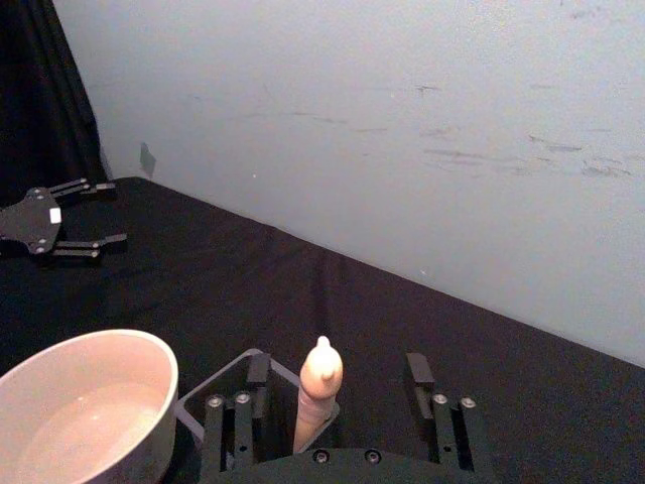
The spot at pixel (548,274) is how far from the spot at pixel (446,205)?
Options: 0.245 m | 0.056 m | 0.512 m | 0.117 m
0.117 m
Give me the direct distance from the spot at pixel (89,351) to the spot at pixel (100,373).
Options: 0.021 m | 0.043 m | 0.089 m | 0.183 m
0.021 m
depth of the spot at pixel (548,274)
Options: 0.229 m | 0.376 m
0.376 m
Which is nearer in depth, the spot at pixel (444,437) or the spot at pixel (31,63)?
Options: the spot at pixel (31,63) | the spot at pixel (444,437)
the spot at pixel (444,437)
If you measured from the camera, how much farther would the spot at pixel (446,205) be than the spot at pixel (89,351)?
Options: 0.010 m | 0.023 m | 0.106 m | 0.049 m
0.106 m
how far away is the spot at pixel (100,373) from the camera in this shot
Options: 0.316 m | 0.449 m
0.316 m
